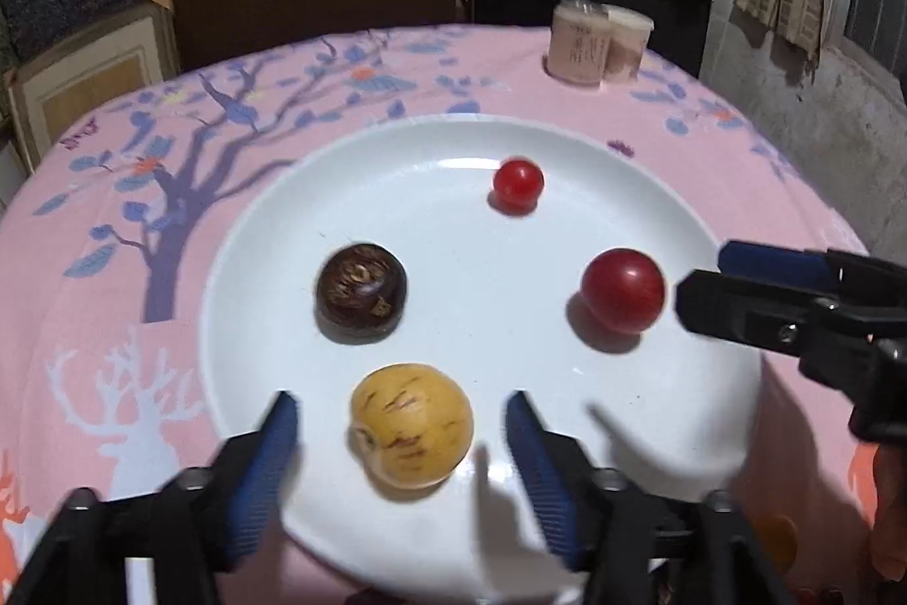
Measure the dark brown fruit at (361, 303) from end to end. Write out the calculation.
Real size ~ 4.1 cm
Endpoints: (361, 243), (361, 338)
Size in the image = 338 - 243 = 95 px
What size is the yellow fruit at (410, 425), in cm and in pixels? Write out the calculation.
Real size ~ 3.7 cm
Endpoints: (356, 443), (469, 406)
Size in the image = sqrt((469 - 356)**2 + (443 - 406)**2) = 119 px
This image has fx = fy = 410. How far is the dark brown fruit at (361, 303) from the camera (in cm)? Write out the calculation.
Depth = focal length * real size / size in the image = 410 * 4.1 / 95 = 17.7 cm
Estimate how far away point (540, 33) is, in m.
0.466
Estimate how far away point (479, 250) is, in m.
0.210
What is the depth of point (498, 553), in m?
0.118
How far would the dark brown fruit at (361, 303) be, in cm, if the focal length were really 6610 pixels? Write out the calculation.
Depth = focal length * real size / size in the image = 6610 * 4.1 / 95 = 285.3 cm
